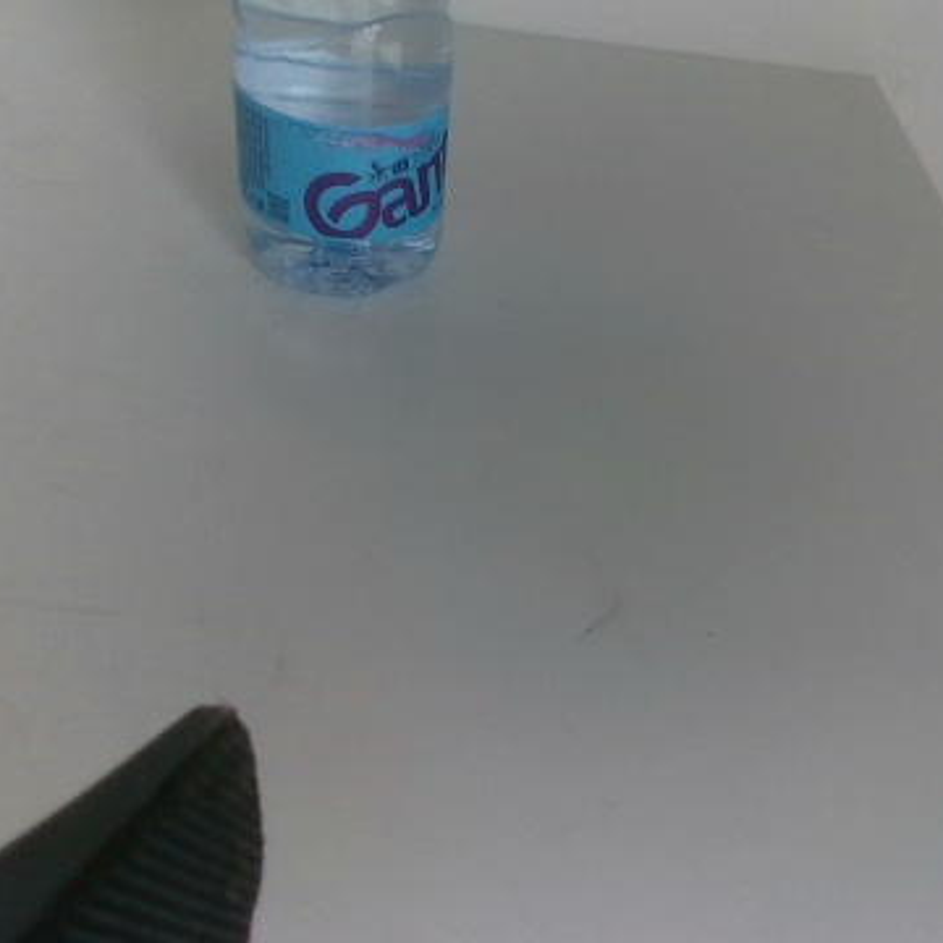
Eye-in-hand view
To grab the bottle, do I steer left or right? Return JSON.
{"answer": "left"}
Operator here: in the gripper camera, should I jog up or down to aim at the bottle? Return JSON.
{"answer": "up"}
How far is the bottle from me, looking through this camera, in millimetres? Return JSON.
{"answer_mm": 341}
